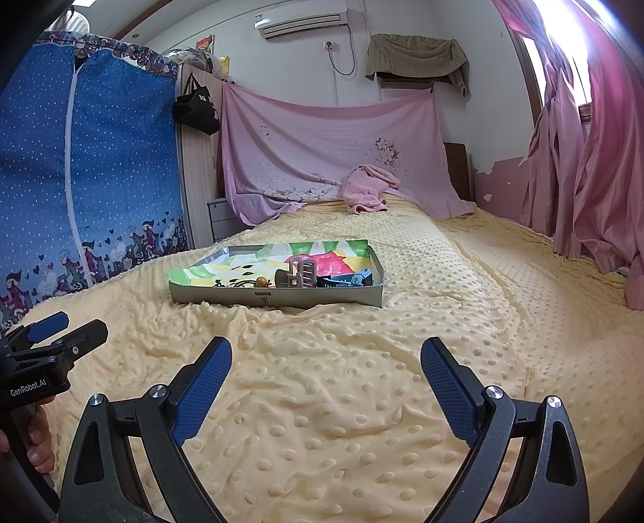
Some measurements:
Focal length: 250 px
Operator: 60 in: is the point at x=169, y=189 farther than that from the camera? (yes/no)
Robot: no
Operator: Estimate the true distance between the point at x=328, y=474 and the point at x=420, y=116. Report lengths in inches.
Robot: Looks like 80.1 in.
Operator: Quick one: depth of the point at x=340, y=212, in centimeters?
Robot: I'd say 131.8 cm.
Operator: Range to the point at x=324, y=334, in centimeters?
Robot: I'd say 27.1 cm.
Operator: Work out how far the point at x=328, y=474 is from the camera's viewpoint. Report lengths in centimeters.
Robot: Looks like 12.9 cm.
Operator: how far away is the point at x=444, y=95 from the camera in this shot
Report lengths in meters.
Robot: About 1.407 m from the camera.
